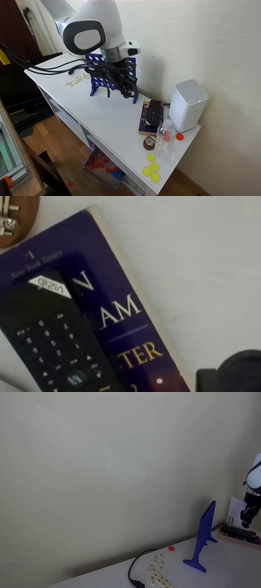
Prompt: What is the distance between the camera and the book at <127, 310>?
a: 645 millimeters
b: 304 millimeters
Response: b: 304 millimeters

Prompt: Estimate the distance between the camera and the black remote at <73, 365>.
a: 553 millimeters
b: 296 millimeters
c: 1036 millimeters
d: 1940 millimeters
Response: b: 296 millimeters

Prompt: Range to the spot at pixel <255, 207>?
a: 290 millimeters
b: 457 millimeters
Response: a: 290 millimeters

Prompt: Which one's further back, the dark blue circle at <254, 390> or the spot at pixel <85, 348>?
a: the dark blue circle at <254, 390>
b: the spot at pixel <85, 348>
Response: b: the spot at pixel <85, 348>

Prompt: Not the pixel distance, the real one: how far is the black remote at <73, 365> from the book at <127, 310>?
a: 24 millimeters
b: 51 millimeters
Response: b: 51 millimeters

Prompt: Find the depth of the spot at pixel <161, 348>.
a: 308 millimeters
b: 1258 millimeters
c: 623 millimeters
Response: a: 308 millimeters

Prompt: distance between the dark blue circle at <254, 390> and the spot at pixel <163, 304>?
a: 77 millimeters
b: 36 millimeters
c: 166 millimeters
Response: c: 166 millimeters

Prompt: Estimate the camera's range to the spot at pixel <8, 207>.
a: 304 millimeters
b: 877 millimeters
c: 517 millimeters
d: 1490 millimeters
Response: a: 304 millimeters

